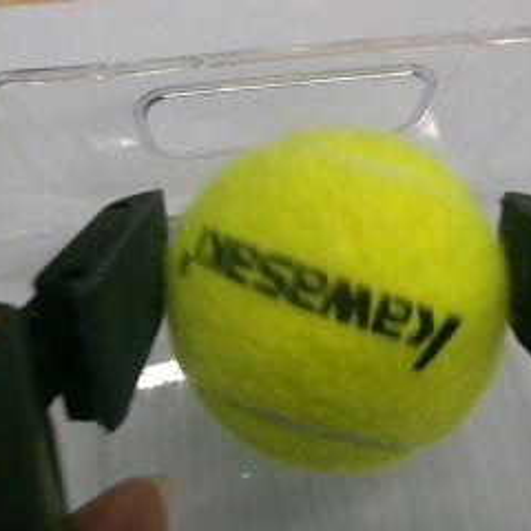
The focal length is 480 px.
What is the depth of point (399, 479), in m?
0.156
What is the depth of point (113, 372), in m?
0.079
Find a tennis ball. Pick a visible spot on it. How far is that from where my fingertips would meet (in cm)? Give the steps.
Where the fingertips would meet: pixel (321, 244), depth ≈ 10.8 cm
Tennis ball: pixel (337, 284), depth ≈ 8.0 cm
Forward = object depth - fingertip depth = 8.0 - 10.8 = -2.8 cm
Right of the fingertips ≈ 0.1 cm
Down from the fingertips ≈ 0.8 cm
Straight-line distance = √(forward² + right² + down²) = √((-2.8)² + 0.1² + 0.8²) = 2.9 cm
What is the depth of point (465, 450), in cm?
16.1
